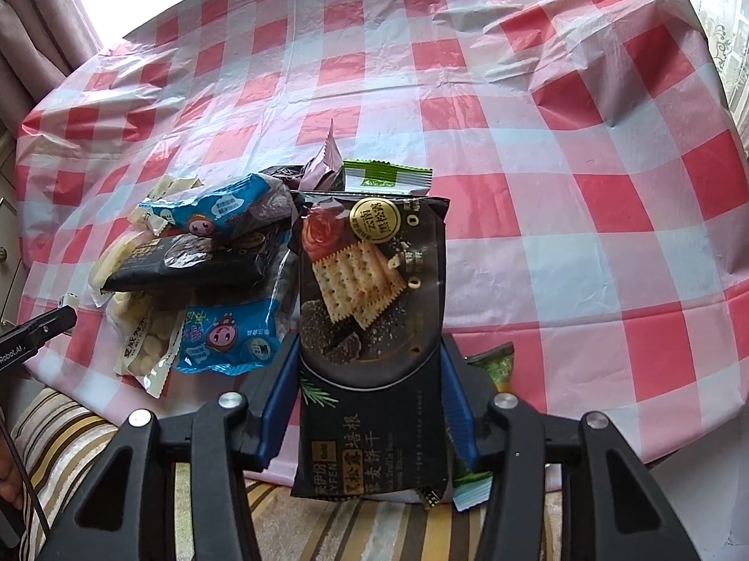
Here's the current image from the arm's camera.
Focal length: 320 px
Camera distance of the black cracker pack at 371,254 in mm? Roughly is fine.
Roughly 115mm.
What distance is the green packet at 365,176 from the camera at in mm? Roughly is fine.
Roughly 196mm.
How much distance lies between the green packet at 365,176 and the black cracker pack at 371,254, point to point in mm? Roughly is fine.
Roughly 95mm.
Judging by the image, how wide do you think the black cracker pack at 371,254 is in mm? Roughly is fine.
Roughly 48mm.
